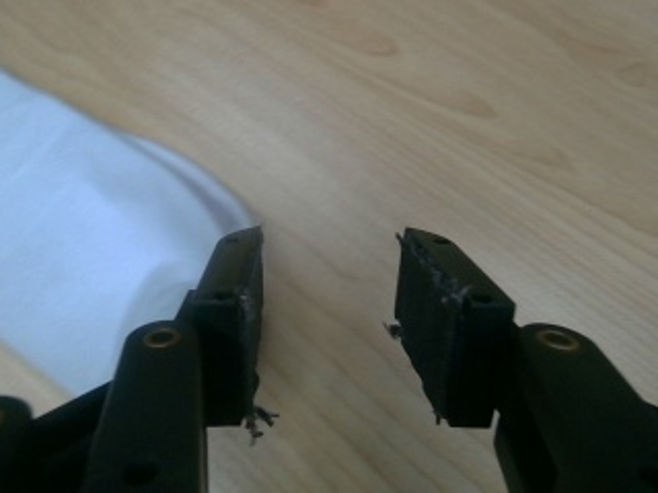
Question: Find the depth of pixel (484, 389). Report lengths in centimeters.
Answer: 7.8 cm, roughly.

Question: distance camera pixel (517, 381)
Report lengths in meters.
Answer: Roughly 0.070 m from the viewpoint.

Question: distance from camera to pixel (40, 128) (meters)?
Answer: Close to 0.169 m.

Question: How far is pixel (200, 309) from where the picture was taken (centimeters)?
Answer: I'd say 7.3 cm.

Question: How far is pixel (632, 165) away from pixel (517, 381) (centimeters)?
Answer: approx 16.7 cm

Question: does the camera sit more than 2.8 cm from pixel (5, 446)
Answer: Yes

